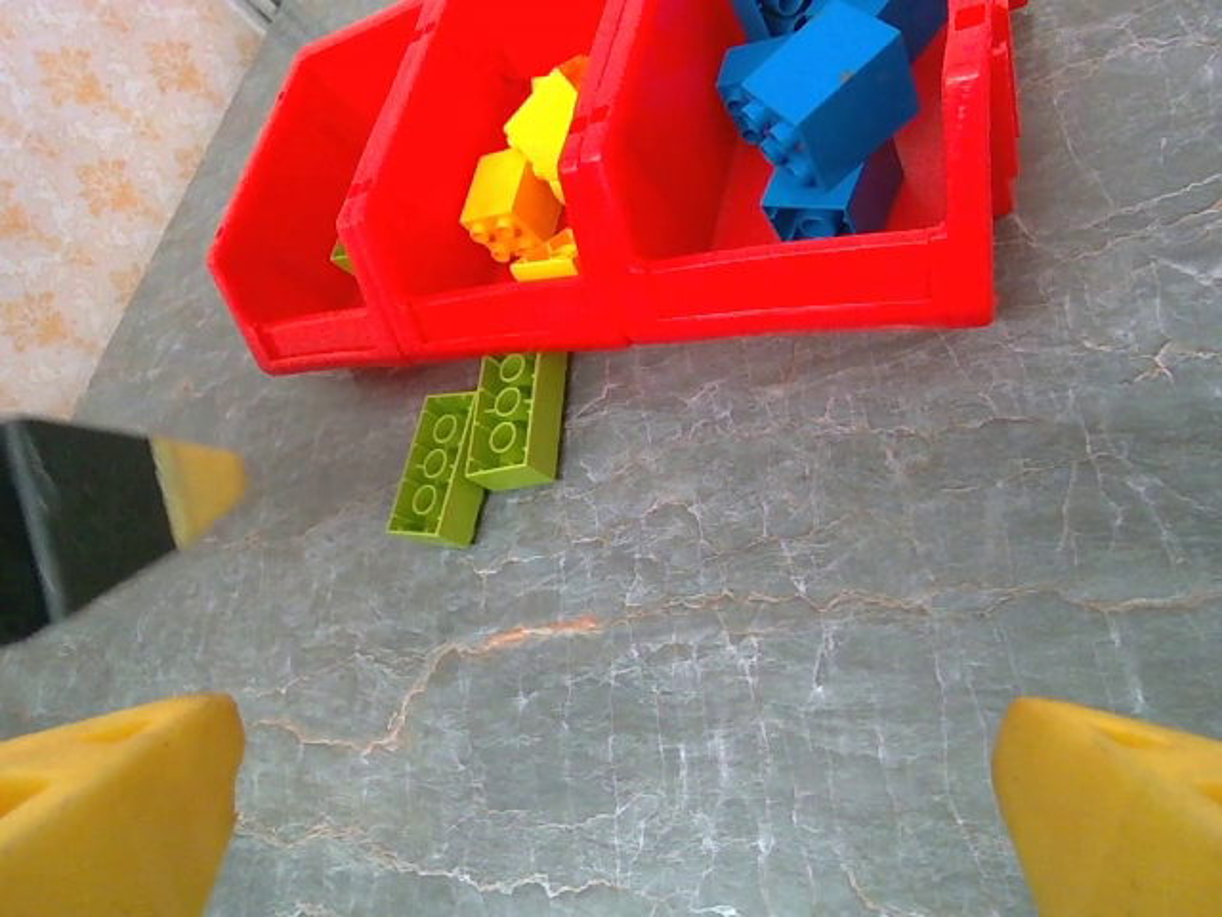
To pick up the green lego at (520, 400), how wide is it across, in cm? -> 3.7 cm
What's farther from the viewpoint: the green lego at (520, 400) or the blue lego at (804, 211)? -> The green lego
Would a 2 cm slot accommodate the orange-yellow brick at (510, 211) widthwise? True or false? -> False
